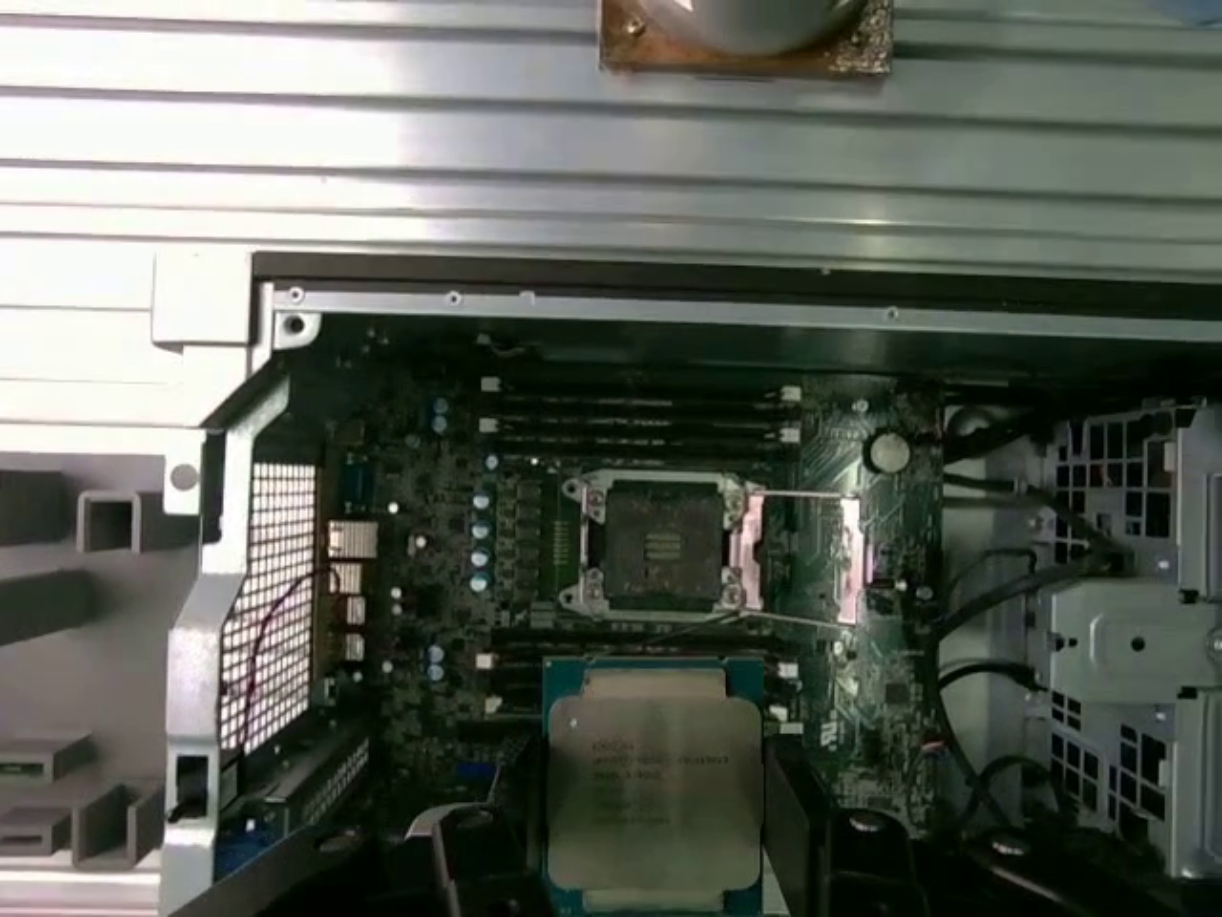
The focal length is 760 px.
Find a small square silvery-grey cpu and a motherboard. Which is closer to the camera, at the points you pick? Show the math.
Small square silvery-grey cpu: pixel (655, 778), depth ≈ 15.0 cm
Motherboard: pixel (541, 507), depth ≈ 38.4 cm
Depths: 15.0 < 38.4
Answer: small square silvery-grey cpu
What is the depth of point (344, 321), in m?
0.245
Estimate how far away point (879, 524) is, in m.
0.387
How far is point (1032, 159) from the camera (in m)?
0.412
